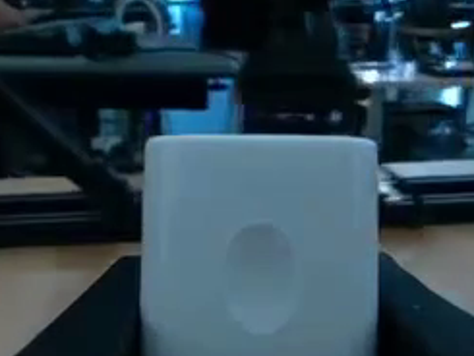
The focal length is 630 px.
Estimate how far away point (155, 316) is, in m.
0.09
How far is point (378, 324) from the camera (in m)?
0.09
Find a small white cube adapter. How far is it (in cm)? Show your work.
Position in the image: (260, 215)
Edge pixels: (142, 287), (376, 287)
Span in the image = 376 - 142 = 234 px
Physical span ≈ 3.1 cm
Depth = focal length · physical span / span in the image = 630 · 3.1 / 234 = 8.3 cm
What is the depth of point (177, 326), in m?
0.08
